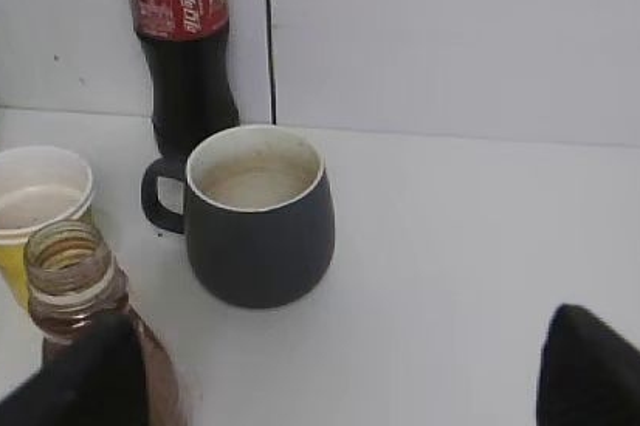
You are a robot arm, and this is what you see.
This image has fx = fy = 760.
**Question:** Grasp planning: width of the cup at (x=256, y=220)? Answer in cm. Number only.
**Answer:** 8.9

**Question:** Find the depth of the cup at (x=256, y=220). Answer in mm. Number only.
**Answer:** 398

